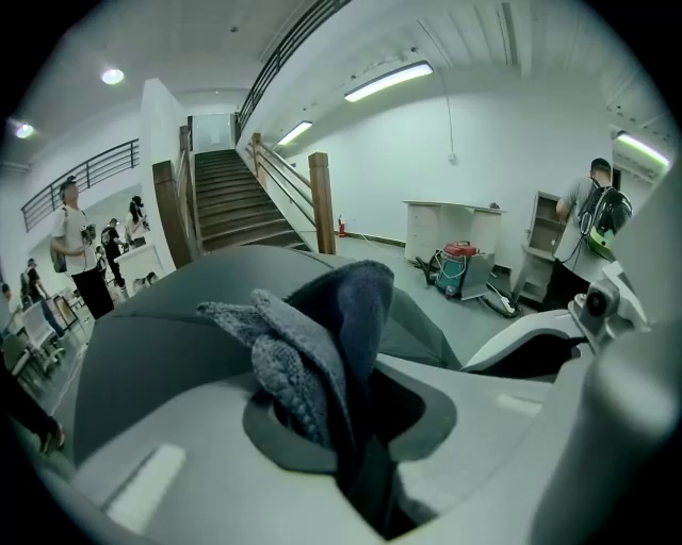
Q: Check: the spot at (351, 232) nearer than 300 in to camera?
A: Yes
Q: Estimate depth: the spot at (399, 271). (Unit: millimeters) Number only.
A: 1763
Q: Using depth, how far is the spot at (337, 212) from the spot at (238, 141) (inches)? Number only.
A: 141.1
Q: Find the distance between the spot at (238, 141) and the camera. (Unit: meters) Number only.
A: 3.166
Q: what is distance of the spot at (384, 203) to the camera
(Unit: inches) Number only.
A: 96.2
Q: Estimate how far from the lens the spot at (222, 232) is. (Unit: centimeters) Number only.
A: 170.2
